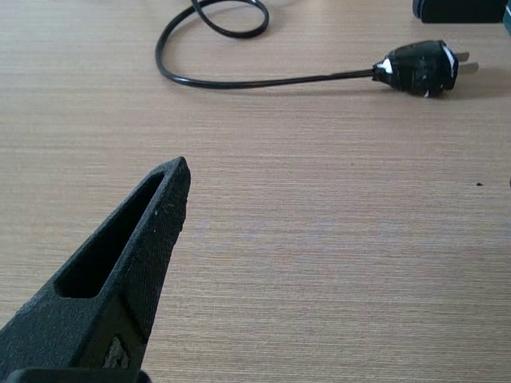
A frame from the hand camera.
**choose left or right: which way must the black plug move to be horizontally centred in the image?
A) left
B) right**
A)

**In this gripper camera view, is the black plug narrow enough to fit between fingers that open to 10 mm?
A) Yes
B) No**
B)

